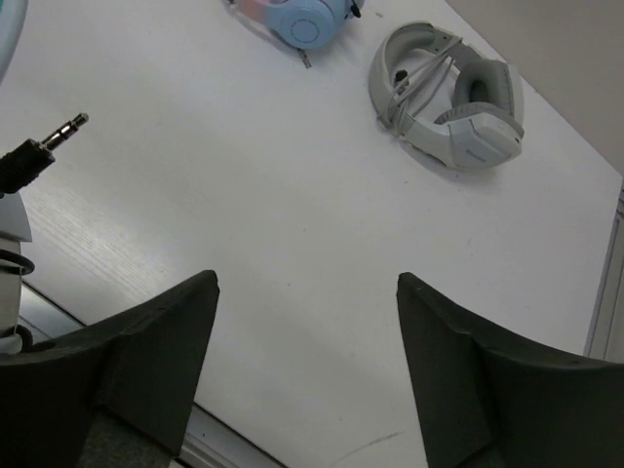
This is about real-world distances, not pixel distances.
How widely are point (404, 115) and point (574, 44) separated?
34.9 cm

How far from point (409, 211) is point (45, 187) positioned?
381 millimetres

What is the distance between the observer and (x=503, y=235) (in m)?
0.533

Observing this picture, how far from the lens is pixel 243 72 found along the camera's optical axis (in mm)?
441

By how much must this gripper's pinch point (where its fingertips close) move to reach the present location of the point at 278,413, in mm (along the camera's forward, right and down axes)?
(204, -33, 150)

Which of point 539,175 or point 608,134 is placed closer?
point 539,175

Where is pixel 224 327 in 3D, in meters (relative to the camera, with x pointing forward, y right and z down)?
(0.356, -0.089, 0.089)

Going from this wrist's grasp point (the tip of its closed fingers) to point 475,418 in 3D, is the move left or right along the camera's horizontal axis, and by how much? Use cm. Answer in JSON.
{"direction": "right", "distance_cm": 3.6}

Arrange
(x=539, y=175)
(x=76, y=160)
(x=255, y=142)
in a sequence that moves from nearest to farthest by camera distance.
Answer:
(x=76, y=160)
(x=255, y=142)
(x=539, y=175)

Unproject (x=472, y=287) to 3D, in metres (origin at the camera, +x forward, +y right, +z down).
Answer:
(0.485, 0.193, 0.071)

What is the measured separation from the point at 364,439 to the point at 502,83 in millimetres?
451

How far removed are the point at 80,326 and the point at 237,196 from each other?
7.12 inches

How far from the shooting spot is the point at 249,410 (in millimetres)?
343

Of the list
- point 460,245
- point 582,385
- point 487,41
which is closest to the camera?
point 582,385

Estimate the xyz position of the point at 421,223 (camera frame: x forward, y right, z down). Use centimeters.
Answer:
(48.1, 12.7, -0.9)

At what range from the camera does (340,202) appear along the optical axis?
443 millimetres

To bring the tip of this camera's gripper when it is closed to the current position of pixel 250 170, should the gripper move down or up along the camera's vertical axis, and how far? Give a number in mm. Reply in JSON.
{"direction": "up", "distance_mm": 85}

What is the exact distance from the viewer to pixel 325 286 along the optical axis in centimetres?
40.6

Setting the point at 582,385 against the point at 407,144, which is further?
the point at 407,144

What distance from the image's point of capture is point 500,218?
1.771ft

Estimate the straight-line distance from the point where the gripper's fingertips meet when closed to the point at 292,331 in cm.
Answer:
24.5

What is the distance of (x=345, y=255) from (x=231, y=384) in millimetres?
175

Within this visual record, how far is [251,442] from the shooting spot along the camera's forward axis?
341mm

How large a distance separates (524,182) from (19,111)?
2.067ft

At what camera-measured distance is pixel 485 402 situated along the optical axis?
69 mm

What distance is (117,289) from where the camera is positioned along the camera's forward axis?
330 millimetres

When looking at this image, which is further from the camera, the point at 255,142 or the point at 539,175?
the point at 539,175
